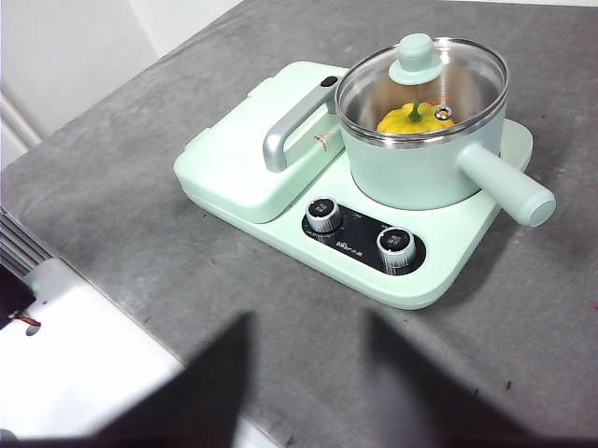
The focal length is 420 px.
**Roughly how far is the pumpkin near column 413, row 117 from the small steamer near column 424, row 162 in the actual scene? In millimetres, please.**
71

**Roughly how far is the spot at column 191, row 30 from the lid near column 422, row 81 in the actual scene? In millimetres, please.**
1157

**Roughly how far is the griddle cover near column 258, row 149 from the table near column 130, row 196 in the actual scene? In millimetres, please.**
264

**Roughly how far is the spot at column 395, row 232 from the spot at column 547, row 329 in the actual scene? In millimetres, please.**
152

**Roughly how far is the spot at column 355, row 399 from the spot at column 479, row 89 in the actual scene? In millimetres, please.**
302

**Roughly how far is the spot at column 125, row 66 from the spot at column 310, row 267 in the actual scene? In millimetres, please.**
1344

